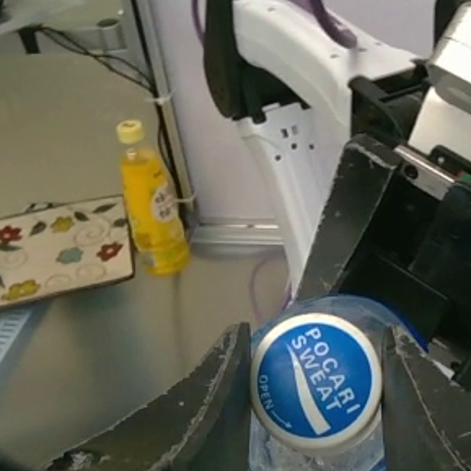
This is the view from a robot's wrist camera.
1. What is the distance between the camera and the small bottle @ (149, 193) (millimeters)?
803 mm
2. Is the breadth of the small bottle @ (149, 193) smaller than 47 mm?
No
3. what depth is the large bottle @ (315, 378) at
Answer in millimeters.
106 mm
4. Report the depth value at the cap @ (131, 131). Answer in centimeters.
76.2 cm
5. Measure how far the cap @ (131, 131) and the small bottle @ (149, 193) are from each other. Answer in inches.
3.2 in
